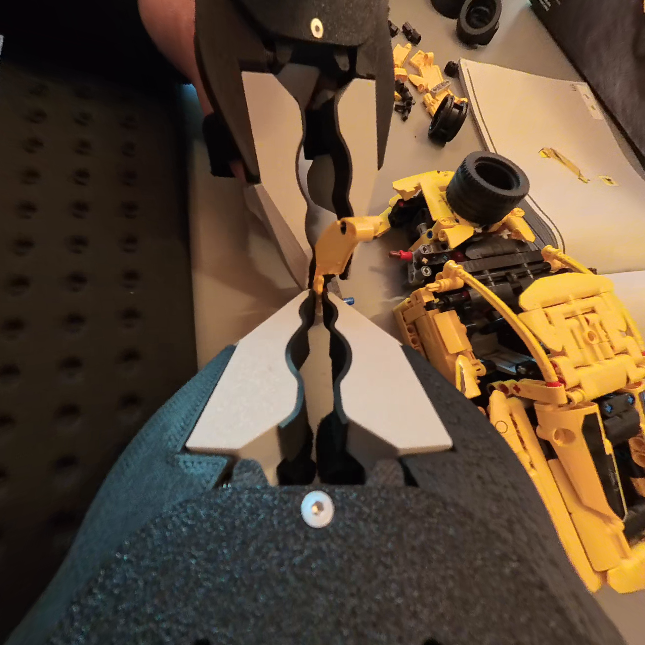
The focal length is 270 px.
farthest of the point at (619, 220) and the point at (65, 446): The point at (619, 220).
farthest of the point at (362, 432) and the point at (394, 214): The point at (394, 214).
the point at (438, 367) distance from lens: 16.3 centimetres.
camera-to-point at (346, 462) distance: 15.7 centimetres.
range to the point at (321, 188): 17.7 centimetres.
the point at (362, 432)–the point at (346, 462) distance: 10.5 centimetres.
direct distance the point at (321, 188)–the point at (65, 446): 18.9 centimetres.
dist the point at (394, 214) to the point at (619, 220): 22.6 centimetres.
